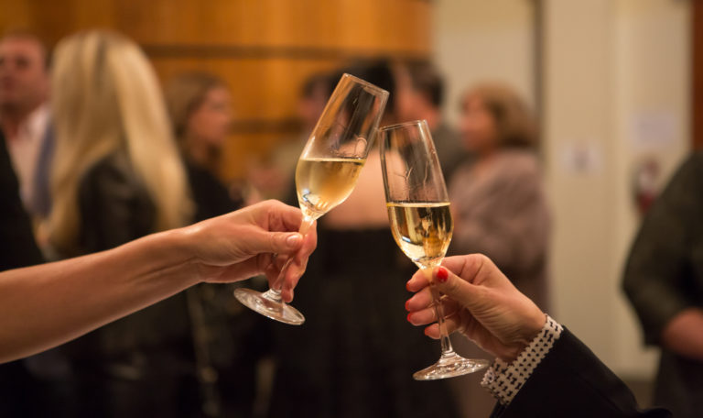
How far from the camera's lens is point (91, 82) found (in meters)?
2.62

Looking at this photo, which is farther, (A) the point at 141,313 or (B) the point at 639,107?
(B) the point at 639,107

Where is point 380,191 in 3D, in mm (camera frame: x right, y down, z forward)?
(113, -70, 2916)

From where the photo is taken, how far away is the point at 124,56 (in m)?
2.65

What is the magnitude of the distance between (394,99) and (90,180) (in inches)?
46.9

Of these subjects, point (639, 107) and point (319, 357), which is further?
point (639, 107)

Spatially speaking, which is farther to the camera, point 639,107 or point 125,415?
point 639,107

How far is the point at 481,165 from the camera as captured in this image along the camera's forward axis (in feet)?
13.1

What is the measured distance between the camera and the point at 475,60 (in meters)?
6.33

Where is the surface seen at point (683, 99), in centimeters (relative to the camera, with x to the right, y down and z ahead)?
(246, -81, 550)

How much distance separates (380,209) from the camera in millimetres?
2939

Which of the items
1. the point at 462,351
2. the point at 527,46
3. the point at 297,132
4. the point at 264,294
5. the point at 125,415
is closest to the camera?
the point at 264,294

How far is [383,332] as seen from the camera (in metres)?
2.91

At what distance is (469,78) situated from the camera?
250 inches

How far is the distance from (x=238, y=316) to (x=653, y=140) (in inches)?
152

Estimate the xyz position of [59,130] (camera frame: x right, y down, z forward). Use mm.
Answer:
(-1055, -282, 2680)

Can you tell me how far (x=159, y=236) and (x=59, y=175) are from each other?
1529 mm

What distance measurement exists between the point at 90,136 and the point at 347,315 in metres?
1.17

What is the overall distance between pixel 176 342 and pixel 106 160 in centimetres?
68

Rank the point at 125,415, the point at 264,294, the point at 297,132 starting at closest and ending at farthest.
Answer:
the point at 264,294, the point at 125,415, the point at 297,132

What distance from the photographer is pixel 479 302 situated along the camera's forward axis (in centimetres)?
108

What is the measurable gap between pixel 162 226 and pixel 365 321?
2.88ft

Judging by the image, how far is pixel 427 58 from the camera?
561 centimetres
